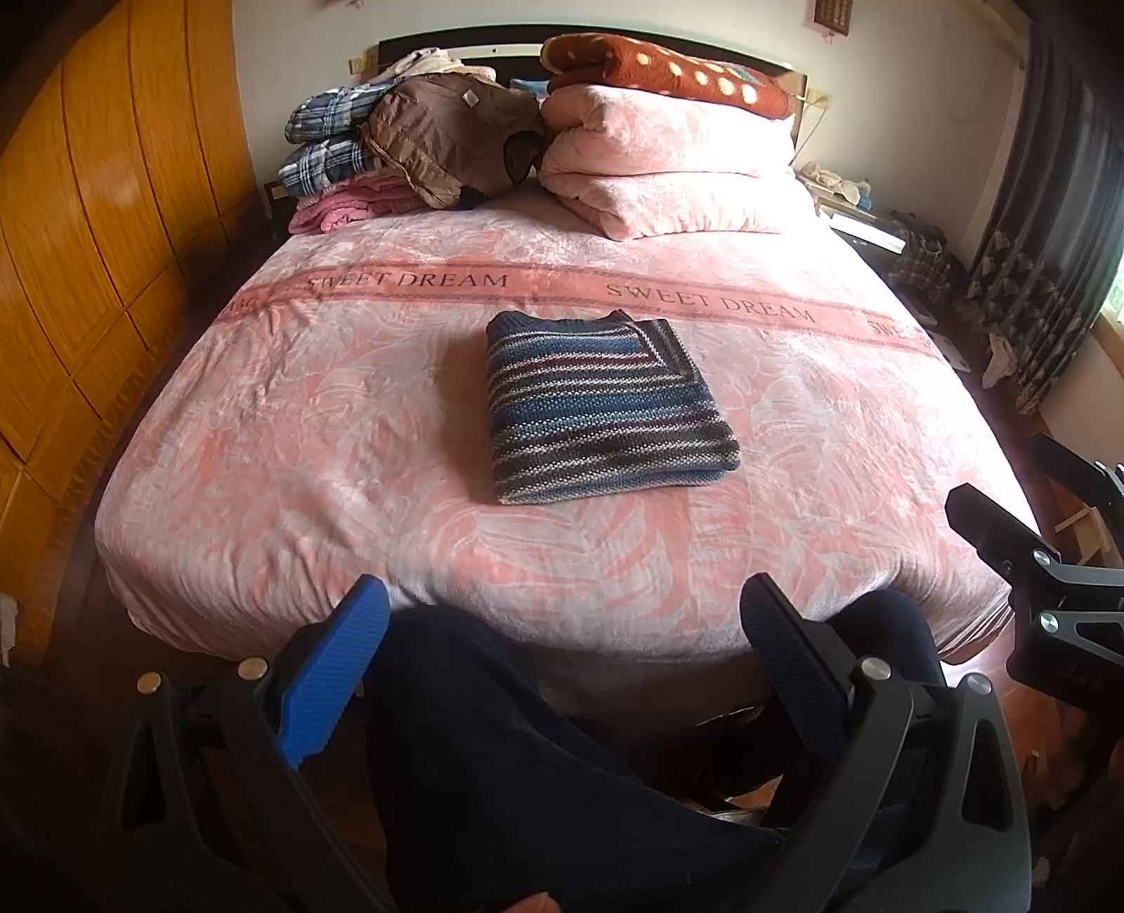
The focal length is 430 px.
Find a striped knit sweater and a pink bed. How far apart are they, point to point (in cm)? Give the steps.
Striped knit sweater: at (605, 408), depth ~ 46.7 cm
Pink bed: at (282, 436), depth ~ 49.2 cm
Difference across the image ~ 42.5 cm
Depth difference = 49.2 - 46.7 = 2.5 cm
Distance = sqrt(difference across the image**2 + depth difference**2) = sqrt(42.5**2 + 2.5**2) = 42.6 cm
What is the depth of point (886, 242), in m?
1.422
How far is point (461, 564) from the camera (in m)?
0.390
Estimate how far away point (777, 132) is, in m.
0.786
